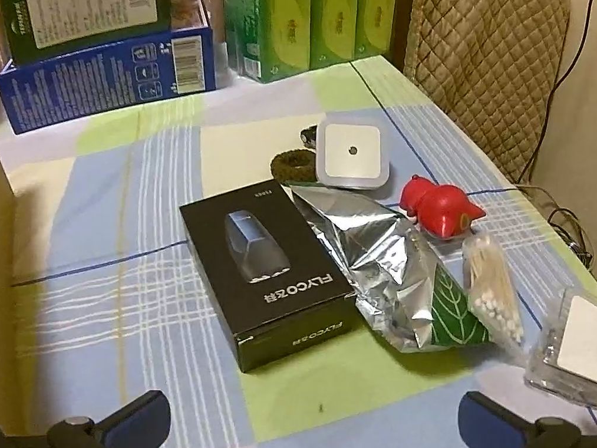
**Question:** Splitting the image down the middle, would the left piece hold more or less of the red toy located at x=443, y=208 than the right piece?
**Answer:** less

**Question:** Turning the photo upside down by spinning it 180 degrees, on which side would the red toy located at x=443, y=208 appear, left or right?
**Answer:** left

